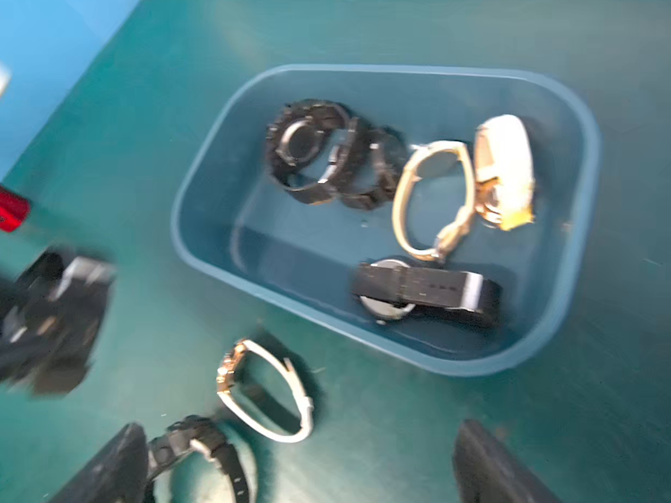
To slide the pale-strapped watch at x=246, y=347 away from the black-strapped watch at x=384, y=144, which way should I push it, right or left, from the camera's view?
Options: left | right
left
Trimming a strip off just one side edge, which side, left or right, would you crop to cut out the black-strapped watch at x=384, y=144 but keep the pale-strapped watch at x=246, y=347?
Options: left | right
right
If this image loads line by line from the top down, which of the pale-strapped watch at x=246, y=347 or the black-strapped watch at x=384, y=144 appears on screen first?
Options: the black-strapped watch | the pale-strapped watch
the black-strapped watch
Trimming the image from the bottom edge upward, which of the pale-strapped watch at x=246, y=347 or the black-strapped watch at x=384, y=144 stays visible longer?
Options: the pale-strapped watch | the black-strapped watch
the black-strapped watch
